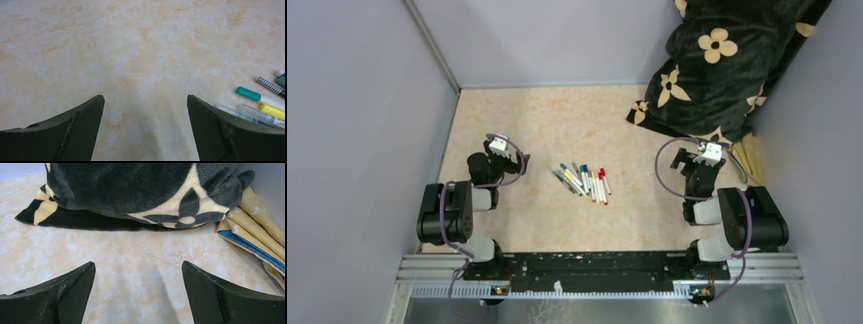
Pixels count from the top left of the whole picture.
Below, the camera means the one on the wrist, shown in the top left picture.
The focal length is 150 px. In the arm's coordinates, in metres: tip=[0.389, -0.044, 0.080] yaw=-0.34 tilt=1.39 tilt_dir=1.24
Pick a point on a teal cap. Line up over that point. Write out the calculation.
Teal cap: at (248, 93)
Going straight down, the gripper lands at: (147, 117)
Error right in the image ~ 0.150 m
Error up in the image ~ 0.032 m
Image right, in the arm's axes = (cos(yaw), sin(yaw)) = (cos(-0.34), sin(-0.34)) = (0.943, -0.333)
Image up, in the arm's axes = (-sin(yaw), cos(yaw)) = (0.333, 0.943)
Move = error right * image right + error up * image up = 0.150 * (0.943, -0.333) + 0.032 * (0.333, 0.943) = (0.152, -0.020) m
Goal = tip + move = (0.389, -0.044) + (0.152, -0.020) = (0.541, -0.064) m
Length of the move = sqrt(0.152**2 + (-0.020)**2) = 0.153 m
Lined up already (within 0.02 m)? 0.153 >= 0.02, so no
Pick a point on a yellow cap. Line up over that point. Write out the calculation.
Yellow cap: at (271, 111)
Going straight down, the gripper lands at: (147, 117)
Error right in the image ~ 0.175 m
Error up in the image ~ 0.006 m
Image right, in the arm's axes = (cos(yaw), sin(yaw)) = (cos(-0.34), sin(-0.34)) = (0.943, -0.333)
Image up, in the arm's axes = (-sin(yaw), cos(yaw)) = (0.333, 0.943)
Move = error right * image right + error up * image up = 0.175 * (0.943, -0.333) + 0.006 * (0.333, 0.943) = (0.167, -0.053) m
Goal = tip + move = (0.389, -0.044) + (0.167, -0.053) = (0.556, -0.097) m
Length of the move = sqrt(0.167**2 + (-0.053)**2) = 0.175 m
Lined up already (within 0.02 m)? 0.175 >= 0.02, so no
